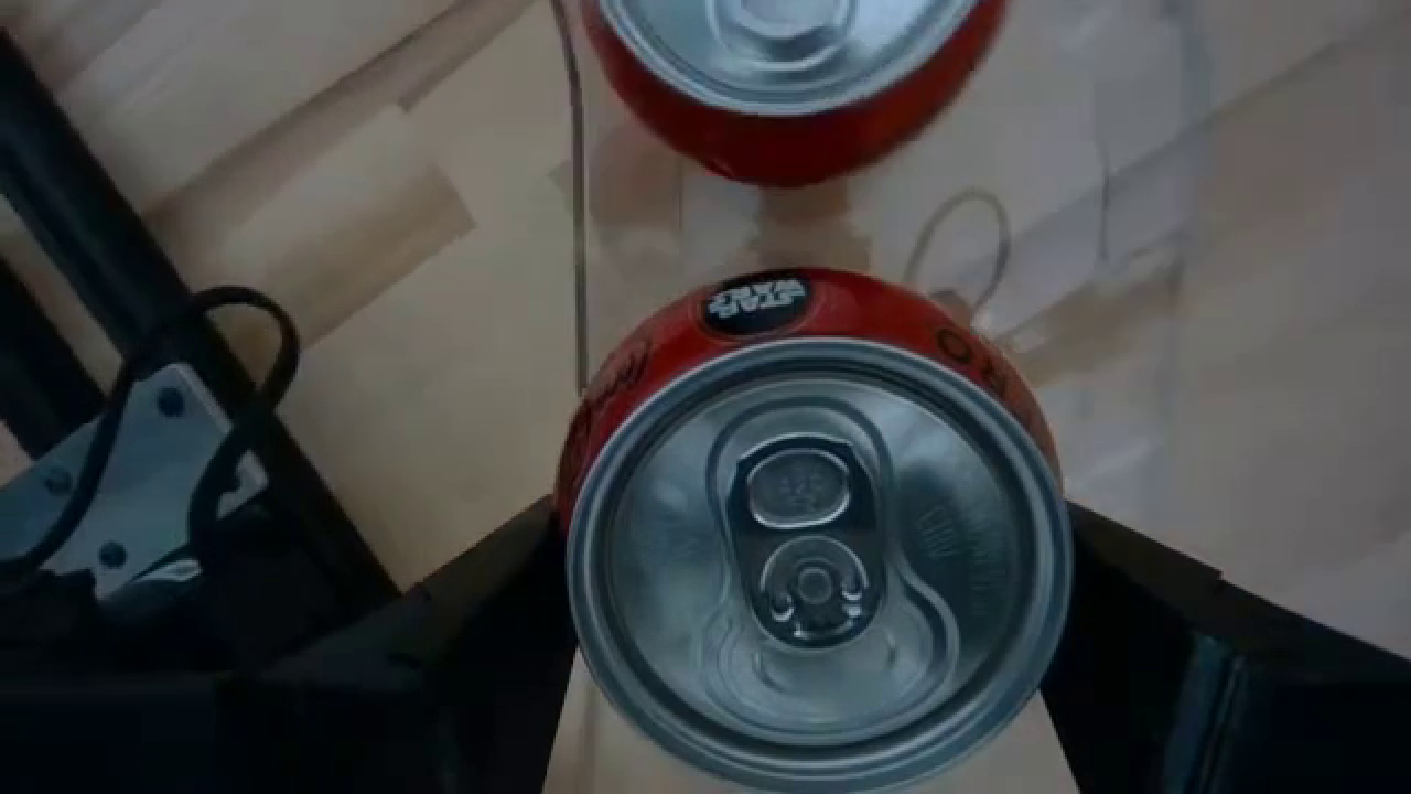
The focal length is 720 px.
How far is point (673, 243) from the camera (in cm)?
22.6
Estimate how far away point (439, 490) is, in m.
0.25
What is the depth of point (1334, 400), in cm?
22.1
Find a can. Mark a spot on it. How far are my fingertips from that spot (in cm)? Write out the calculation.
Where the fingertips would meet: at (777, 529), depth ≈ 11.0 cm
Can: at (810, 499), depth ≈ 7.5 cm
Ahead = object depth - fingertip depth = 7.5 - 11.0 = -3.5 cm
Right of the fingertips ≈ 0.0 cm
Down from the fingertips ≈ -0.9 cm
Total distance = √(ahead² + right² + down²) = √((-3.5)² + 0.0² + (-0.9)²) = 3.6 cm
